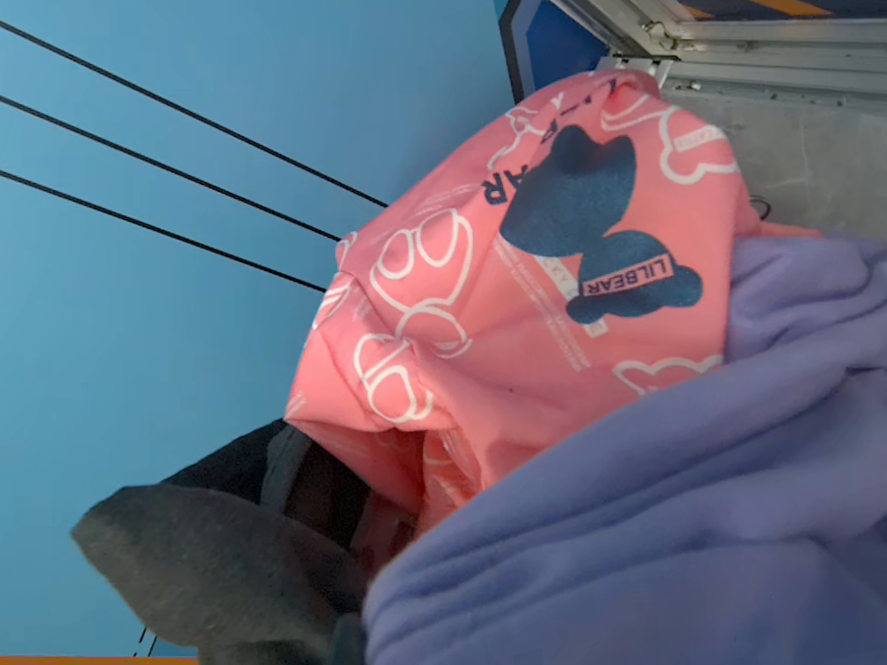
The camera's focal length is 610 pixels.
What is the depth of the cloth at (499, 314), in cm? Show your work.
Real size: about 17.2 cm
Edge pixels: (315, 440), (732, 157)
Size in pixels = sqrt((732 - 315)^2 + (440 - 157)^2) = 504 px
Depth = focal length * real size / size in pixels = 610 * 17.2 / 504 = 20.8 cm
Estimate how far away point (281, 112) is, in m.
0.401
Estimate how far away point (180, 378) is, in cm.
43.4
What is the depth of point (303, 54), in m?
0.394
